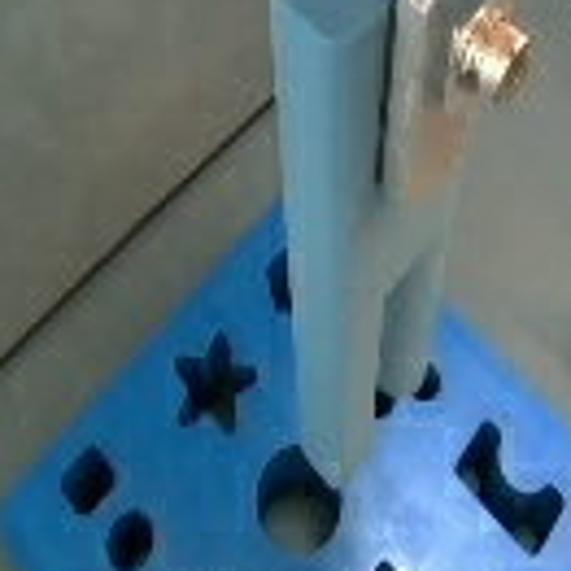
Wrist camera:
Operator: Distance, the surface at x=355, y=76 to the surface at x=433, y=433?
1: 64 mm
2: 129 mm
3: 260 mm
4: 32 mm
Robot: 3
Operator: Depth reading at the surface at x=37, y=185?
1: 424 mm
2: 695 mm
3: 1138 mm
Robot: 1
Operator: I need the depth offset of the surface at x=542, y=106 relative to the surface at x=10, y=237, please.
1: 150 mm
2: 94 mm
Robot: 2
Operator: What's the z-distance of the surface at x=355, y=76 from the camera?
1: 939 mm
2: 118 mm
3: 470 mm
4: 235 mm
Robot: 2
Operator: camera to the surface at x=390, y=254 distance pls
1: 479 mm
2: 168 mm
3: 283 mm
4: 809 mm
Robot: 2
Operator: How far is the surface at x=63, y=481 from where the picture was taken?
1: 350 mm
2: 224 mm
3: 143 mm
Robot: 1
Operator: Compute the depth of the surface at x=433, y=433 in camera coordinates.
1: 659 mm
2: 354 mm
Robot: 2
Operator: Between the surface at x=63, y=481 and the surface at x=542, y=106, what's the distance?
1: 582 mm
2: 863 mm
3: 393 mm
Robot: 3
